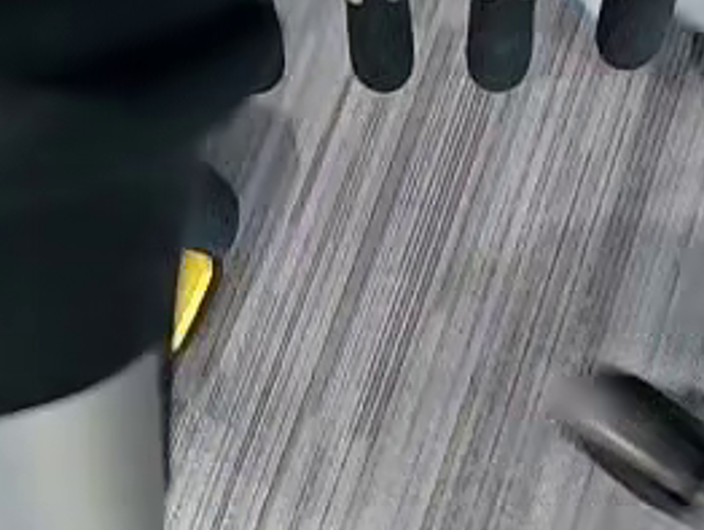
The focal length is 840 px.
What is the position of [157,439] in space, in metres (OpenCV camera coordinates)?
(-0.020, 0.018, 0.085)

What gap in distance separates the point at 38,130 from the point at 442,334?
689 millimetres

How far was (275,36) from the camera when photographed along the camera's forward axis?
0.075 m

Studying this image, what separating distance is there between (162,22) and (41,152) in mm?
13

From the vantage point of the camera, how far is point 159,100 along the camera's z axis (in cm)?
6.3

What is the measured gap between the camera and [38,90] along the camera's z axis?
0.186ft

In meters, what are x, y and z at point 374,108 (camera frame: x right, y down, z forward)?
(0.025, -0.159, 0.848)

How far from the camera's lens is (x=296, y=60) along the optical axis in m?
0.924

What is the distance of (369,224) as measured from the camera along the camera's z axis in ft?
2.655

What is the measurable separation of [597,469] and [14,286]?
632 mm

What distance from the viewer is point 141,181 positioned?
2.58 inches

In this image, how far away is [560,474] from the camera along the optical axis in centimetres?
65.1

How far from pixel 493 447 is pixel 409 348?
116 mm

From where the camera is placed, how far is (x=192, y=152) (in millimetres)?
70

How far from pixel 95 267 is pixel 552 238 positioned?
26.53 inches

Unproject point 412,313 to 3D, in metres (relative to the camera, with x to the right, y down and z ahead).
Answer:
(0.056, 0.043, 0.755)

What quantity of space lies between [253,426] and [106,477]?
744mm

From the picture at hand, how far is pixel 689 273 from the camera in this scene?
2.126 ft
